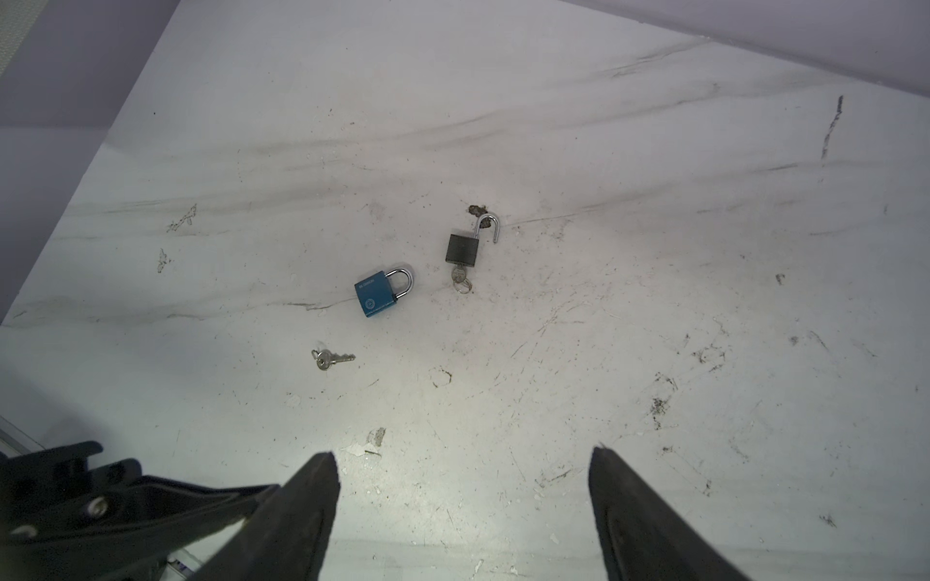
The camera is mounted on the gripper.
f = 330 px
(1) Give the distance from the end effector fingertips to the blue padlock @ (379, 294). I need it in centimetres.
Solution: 27.1
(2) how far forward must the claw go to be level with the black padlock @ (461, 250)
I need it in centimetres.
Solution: 26.6
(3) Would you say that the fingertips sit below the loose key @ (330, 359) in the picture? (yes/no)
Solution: Yes.
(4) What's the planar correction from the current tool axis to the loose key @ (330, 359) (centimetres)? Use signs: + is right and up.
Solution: (-13.9, -14.5)
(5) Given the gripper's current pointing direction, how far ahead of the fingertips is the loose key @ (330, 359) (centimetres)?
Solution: 22.4
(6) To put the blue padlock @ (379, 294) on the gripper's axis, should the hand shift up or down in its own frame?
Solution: down
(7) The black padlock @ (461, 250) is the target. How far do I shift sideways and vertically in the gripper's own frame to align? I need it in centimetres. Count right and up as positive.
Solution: (0.6, -4.2)
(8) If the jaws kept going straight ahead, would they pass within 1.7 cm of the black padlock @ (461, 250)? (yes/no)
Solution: No.
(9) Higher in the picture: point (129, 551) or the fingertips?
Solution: The fingertips.
